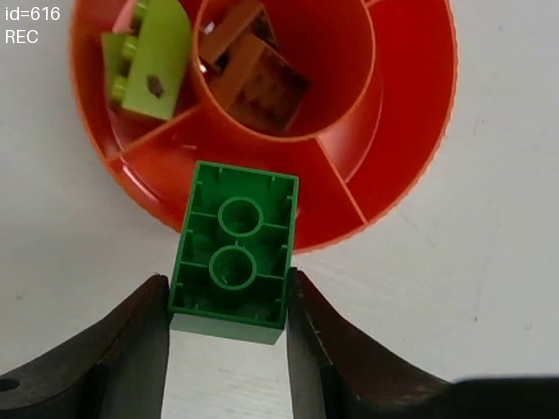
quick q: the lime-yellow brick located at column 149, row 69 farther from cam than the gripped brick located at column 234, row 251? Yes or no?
Yes
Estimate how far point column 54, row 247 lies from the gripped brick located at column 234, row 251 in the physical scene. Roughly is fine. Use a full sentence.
Measured in 3D, the distance from the gripped brick located at column 234, row 251 to point column 54, row 247 is 175 millimeters.
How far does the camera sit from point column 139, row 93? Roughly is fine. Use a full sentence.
Relative to the camera, point column 139, row 93 sits at a depth of 209 millimeters.
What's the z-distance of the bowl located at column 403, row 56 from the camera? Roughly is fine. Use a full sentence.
From the viewpoint of this photo, the bowl located at column 403, row 56 is 241 millimeters away.
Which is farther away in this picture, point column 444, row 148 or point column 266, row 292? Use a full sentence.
When point column 444, row 148 and point column 266, row 292 are compared by camera distance, the farther is point column 444, row 148.
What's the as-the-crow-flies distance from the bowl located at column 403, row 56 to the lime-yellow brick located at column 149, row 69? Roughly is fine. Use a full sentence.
The distance from the bowl located at column 403, row 56 to the lime-yellow brick located at column 149, row 69 is 114 millimeters.
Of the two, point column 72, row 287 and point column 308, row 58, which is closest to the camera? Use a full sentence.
Of point column 308, row 58 and point column 72, row 287, the one nearer the lens is point column 308, row 58.
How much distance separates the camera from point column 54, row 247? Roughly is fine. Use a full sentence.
The depth of point column 54, row 247 is 278 millimeters.
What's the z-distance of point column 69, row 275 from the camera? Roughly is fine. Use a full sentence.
As far as I can tell, point column 69, row 275 is 281 millimeters from the camera.
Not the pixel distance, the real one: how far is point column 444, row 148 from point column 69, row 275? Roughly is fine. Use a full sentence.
Point column 444, row 148 and point column 69, row 275 are 230 millimeters apart.
